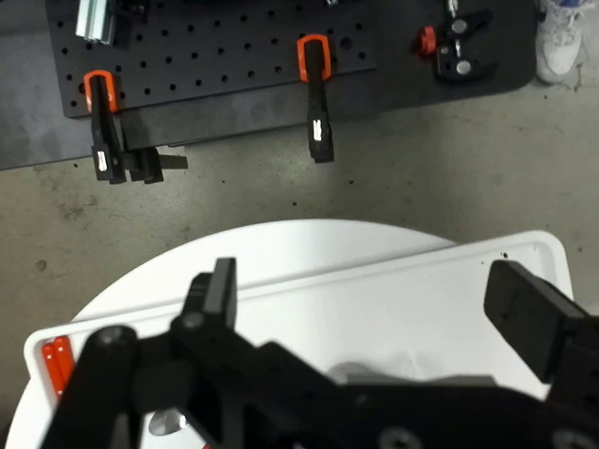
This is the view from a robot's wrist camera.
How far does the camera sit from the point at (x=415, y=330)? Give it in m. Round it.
0.56
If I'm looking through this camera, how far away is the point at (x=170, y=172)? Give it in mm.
1472
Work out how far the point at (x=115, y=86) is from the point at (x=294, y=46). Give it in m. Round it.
0.18
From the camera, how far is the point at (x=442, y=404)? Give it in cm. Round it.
8
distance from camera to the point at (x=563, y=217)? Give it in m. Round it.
1.42
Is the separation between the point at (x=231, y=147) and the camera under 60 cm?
No
